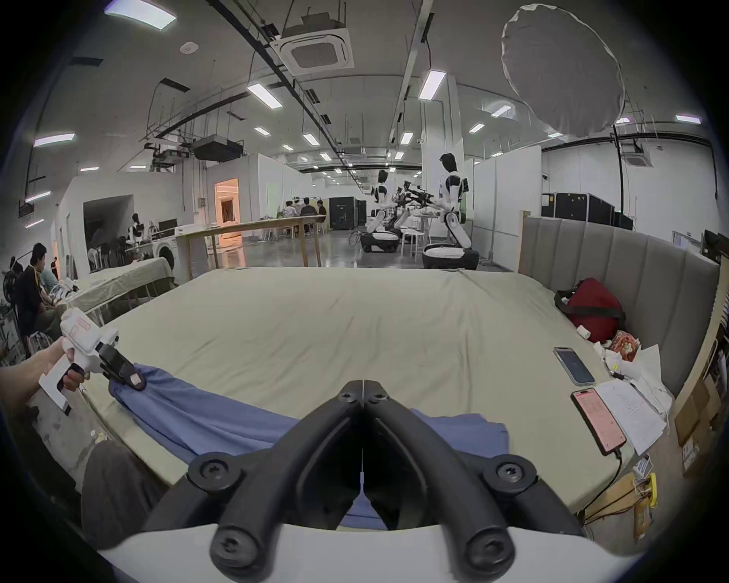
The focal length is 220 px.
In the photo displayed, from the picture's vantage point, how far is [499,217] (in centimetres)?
275.0

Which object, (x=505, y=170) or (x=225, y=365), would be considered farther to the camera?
(x=505, y=170)

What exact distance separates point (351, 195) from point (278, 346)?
8030mm

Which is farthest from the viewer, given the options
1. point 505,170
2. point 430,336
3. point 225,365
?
point 505,170

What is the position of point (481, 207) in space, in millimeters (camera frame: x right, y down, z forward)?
(2045, -1477, 3244)

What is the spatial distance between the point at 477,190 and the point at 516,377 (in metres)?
4.01

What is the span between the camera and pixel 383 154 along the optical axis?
24.286ft

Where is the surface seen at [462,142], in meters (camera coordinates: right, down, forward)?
(1.609, -2.458, 2.763)

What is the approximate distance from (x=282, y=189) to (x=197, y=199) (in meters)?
3.25

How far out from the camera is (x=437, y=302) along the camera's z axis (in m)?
0.71

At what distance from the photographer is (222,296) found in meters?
0.81

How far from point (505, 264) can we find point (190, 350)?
3.47m

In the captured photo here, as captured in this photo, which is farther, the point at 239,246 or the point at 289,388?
the point at 239,246

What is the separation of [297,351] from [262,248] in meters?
5.80

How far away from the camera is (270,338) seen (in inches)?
19.98

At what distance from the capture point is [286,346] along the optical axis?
0.48m

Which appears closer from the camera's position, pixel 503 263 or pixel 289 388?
pixel 289 388

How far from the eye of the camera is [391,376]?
0.39 meters

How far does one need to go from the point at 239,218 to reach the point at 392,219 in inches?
209.11

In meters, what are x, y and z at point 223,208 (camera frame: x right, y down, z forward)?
(-5.285, -3.113, 6.576)

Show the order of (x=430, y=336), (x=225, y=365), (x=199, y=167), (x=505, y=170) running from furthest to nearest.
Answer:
(x=199, y=167)
(x=505, y=170)
(x=430, y=336)
(x=225, y=365)

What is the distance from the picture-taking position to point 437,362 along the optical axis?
420 millimetres

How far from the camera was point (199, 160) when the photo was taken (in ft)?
16.93
